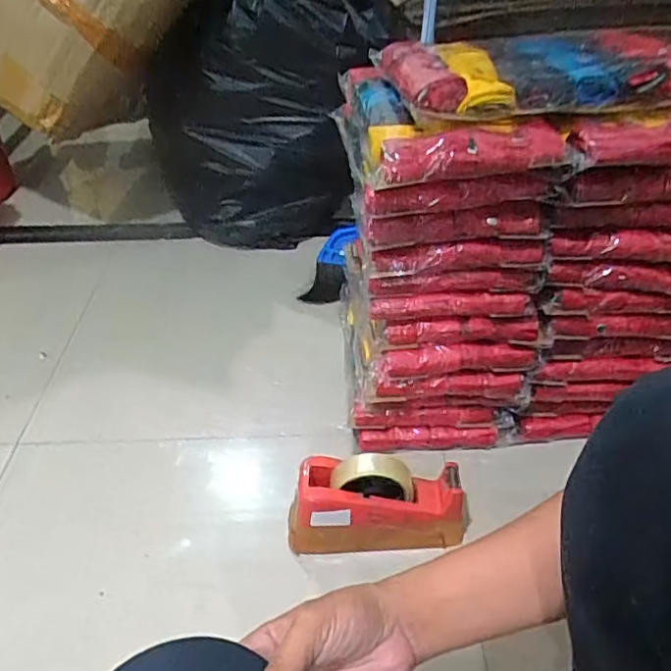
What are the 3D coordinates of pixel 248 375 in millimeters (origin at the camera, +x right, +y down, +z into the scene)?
(-145, 66, 1000)

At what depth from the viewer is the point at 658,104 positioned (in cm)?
61.1

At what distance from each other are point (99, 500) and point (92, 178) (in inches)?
68.63

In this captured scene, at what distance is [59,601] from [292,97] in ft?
2.540

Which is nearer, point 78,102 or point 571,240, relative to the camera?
point 571,240

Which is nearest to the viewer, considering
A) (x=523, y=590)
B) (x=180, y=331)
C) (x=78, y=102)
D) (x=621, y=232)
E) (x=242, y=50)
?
(x=523, y=590)

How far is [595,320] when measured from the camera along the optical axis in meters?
0.719

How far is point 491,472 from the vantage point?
797mm

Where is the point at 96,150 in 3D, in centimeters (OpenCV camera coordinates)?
(-69.9, -54.1, 175.6)

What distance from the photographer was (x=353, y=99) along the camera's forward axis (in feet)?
2.411

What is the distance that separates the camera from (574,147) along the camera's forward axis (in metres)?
0.593

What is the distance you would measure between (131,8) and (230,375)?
0.576m

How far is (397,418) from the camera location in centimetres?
79.5

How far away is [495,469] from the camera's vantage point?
2.631 ft

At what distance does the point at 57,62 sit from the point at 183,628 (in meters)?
0.970

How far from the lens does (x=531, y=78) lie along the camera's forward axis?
609mm

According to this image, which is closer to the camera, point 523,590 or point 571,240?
point 523,590

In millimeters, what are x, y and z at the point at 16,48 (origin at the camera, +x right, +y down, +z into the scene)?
(-562, -505, 1055)

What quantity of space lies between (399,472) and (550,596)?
25.1cm

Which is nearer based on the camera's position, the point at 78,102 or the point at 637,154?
the point at 637,154

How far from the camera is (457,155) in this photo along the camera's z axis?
1.868 feet

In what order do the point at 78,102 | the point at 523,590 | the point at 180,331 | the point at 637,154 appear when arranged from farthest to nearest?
the point at 78,102 → the point at 180,331 → the point at 637,154 → the point at 523,590

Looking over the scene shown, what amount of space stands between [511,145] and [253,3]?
55.1cm
